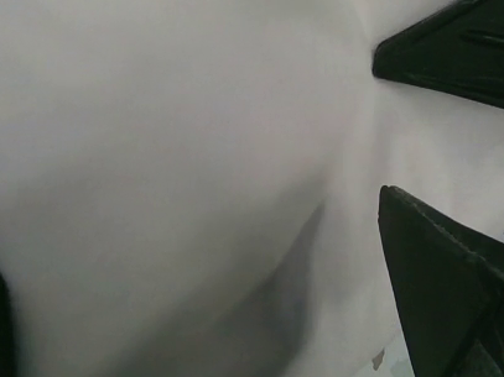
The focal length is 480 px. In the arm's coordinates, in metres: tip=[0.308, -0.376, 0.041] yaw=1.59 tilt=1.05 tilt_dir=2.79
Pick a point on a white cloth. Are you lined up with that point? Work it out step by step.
White cloth: pixel (124, 17)
Spot straight below the gripper: (236, 197)
Offset right in the image ≈ -0.037 m
Offset up in the image ≈ 0.050 m
Image right, in the arm's axes = (cos(yaw), sin(yaw)) = (cos(1.59), sin(1.59)) = (-0.019, 1.000)
Image up, in the arm's axes = (-sin(yaw), cos(yaw)) = (-1.000, -0.019)
Move = offset right × image right + offset up × image up = -0.037 × (-0.019, 1.000) + 0.050 × (-1.000, -0.019) = (-0.049, -0.038) m
Target = tip + move = (0.308, -0.376) + (-0.049, -0.038) = (0.259, -0.414) m
Length of the move = √((-0.049)² + (-0.038)²) = 0.062 m
Lined up (within 0.02 m)? 0.062 ≥ 0.02, so no
